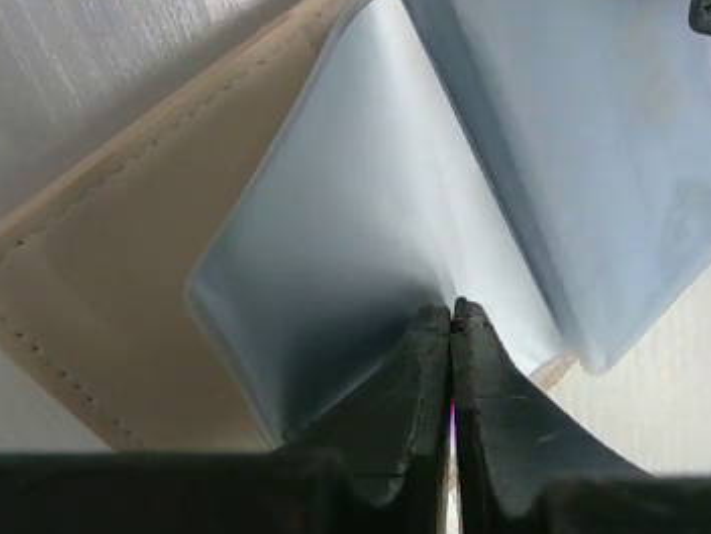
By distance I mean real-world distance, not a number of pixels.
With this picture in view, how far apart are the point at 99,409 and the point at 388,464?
0.063 meters

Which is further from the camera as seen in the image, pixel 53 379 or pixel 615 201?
pixel 615 201

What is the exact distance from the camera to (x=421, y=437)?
0.282 feet

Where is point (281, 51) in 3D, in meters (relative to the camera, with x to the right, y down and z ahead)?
(-0.011, -0.032, 0.119)

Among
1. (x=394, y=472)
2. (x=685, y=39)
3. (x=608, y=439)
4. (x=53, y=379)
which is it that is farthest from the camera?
(x=608, y=439)

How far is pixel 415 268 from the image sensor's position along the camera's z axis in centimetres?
13.9

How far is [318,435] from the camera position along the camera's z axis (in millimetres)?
88

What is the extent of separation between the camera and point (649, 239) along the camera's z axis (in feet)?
0.522

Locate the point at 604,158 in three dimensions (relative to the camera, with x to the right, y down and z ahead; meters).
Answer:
(0.047, -0.020, 0.145)

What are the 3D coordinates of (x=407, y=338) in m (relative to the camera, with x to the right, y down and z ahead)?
(0.008, 0.011, 0.123)

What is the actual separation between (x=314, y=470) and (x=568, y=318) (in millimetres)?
128

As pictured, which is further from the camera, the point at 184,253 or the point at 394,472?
the point at 184,253

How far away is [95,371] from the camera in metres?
0.122

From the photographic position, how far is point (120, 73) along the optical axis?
4.36 inches

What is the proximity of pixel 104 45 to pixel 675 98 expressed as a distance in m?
0.105

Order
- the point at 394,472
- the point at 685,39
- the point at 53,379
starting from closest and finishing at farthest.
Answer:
the point at 394,472
the point at 53,379
the point at 685,39

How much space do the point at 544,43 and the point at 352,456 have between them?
3.20 inches

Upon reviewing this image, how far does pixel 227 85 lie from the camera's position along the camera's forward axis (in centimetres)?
11.7

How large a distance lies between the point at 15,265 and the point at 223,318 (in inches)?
1.19

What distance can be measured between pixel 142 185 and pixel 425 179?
46 millimetres

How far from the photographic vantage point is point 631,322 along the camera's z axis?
0.166 metres

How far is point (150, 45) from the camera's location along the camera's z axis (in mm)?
111

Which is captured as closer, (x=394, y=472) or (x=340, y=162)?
(x=394, y=472)
